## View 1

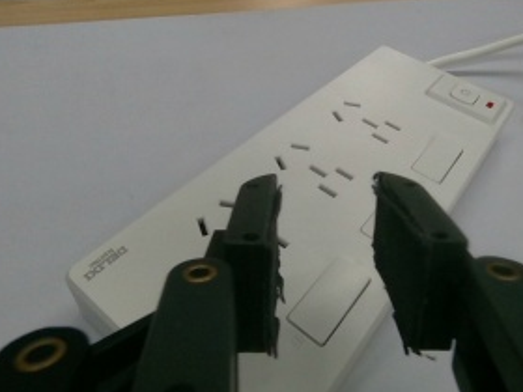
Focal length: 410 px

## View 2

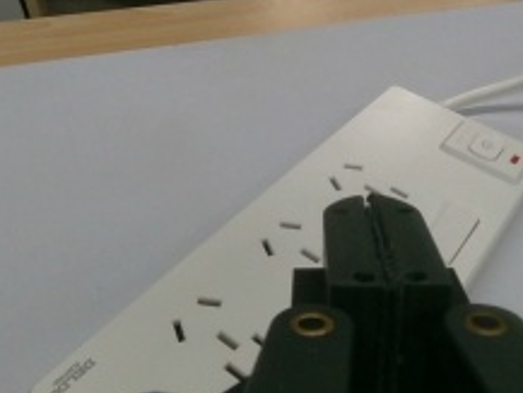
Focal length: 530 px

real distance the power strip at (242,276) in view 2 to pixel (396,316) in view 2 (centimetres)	11.1
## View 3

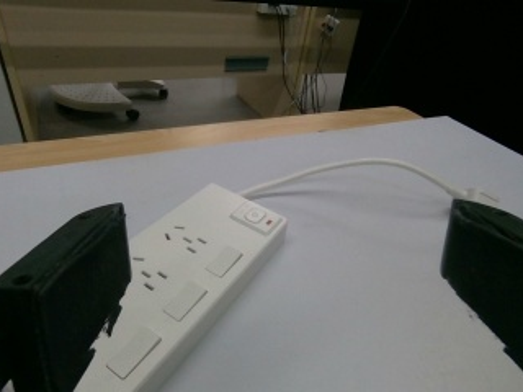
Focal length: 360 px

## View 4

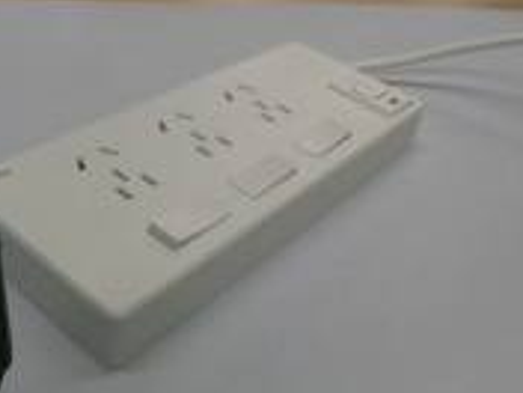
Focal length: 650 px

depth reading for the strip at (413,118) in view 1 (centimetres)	19.6
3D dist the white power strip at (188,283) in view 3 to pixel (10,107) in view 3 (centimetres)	127.0
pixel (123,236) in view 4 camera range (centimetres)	21.7
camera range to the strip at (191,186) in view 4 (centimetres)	24.6
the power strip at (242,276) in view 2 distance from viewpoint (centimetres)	18.4
